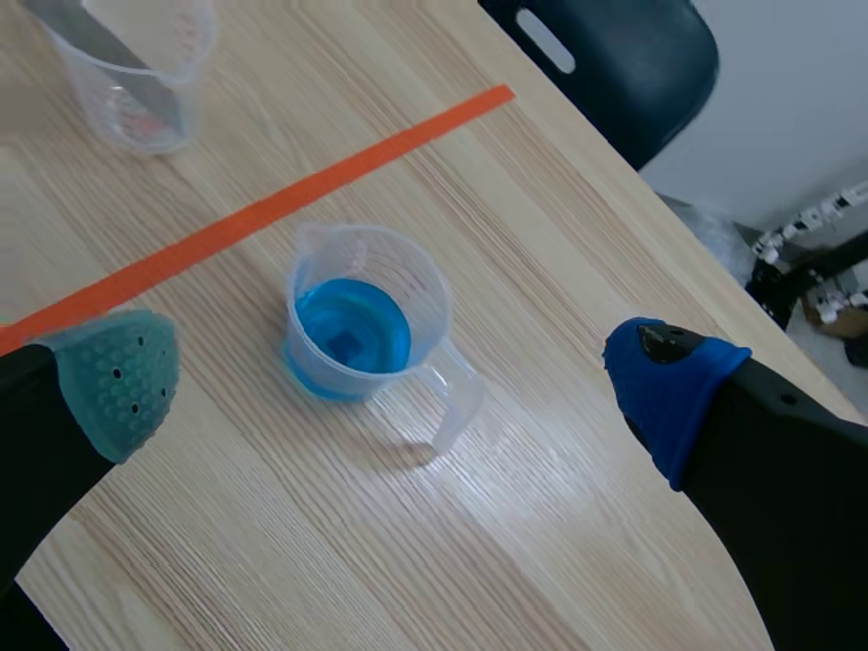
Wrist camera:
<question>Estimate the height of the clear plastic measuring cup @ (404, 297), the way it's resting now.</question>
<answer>It stands 85mm high.</answer>
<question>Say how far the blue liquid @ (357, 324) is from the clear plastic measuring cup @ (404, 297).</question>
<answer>About 40mm, straight-line.</answer>
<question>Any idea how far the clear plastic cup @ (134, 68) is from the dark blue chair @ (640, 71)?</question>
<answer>Roughly 573mm in a straight line.</answer>
